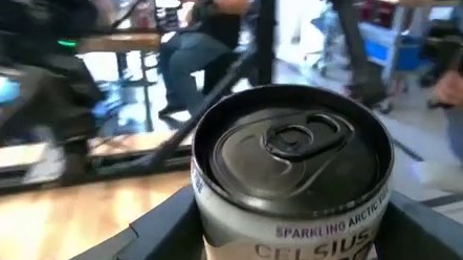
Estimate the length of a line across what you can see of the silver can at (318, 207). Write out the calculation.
True span ≈ 4.8 cm
Edges: (198, 207), (386, 207)
Apparent span = 386 - 198 = 188 px
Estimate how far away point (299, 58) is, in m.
3.942
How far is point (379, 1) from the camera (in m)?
3.072
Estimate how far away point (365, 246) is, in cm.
9.0
